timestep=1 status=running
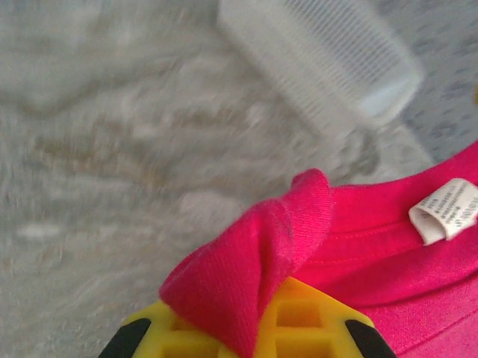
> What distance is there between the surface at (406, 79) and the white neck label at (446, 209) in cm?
Close to 50.4 cm.
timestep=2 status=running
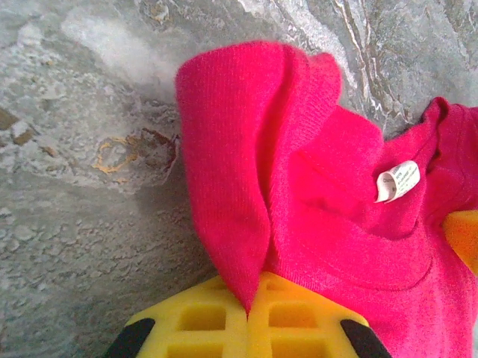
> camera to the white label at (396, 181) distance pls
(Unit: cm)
About 13.9 cm from the camera.
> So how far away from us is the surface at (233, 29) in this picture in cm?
9.2 cm.
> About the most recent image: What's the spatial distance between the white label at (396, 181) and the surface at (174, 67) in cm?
About 11.3 cm.
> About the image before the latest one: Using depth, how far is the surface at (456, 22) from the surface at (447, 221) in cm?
Approximately 63.5 cm.
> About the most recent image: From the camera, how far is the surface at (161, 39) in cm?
Somewhere near 7.8 cm.
